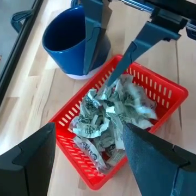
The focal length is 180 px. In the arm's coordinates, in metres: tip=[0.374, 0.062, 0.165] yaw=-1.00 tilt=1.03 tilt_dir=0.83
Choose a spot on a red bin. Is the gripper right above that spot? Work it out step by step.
Red bin: at (164, 89)
Where the gripper would land: (122, 169)
Error right in the image ≈ 0.067 m
Error up in the image ≈ 0.089 m
Image right, in the arm's axes = (cos(yaw), sin(yaw)) = (cos(-1.00), sin(-1.00)) = (0.540, -0.841)
Image up, in the arm's axes = (-sin(yaw), cos(yaw)) = (0.841, 0.540)
Move = error right · image right + error up · image up = 0.067 · (0.540, -0.841) + 0.089 · (0.841, 0.540) = (0.111, -0.008) m
Target = tip + move = (0.374, 0.062) + (0.111, -0.008) = (0.485, 0.054) m
Length of the move = √(0.111² + (-0.008)²) = 0.111 m
Lined up (within 0.02 m)? 0.111 ≥ 0.02, so no
